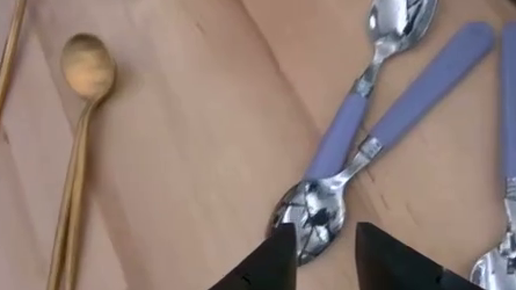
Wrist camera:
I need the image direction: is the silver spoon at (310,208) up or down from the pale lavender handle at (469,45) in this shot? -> down
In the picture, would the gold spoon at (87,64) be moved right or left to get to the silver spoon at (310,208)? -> right
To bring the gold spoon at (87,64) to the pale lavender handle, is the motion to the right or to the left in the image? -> right
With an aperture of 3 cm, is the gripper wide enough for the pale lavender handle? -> Yep
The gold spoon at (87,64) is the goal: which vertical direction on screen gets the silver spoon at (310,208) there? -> up
